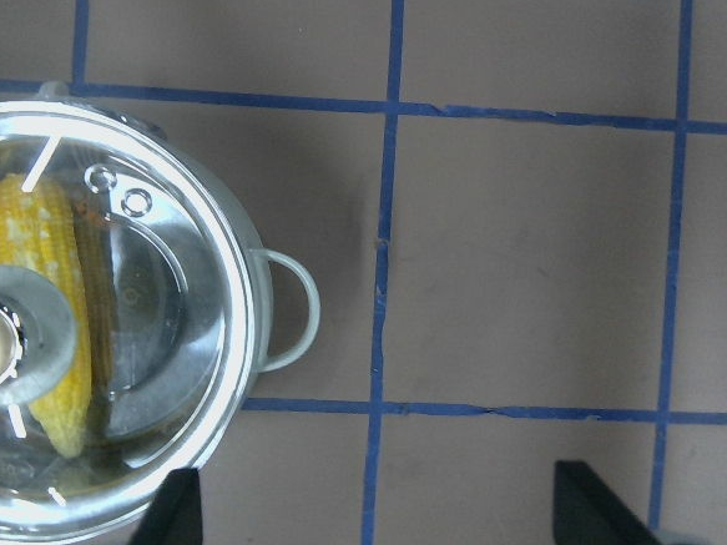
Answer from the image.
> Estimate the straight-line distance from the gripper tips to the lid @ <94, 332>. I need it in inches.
11.3 inches.
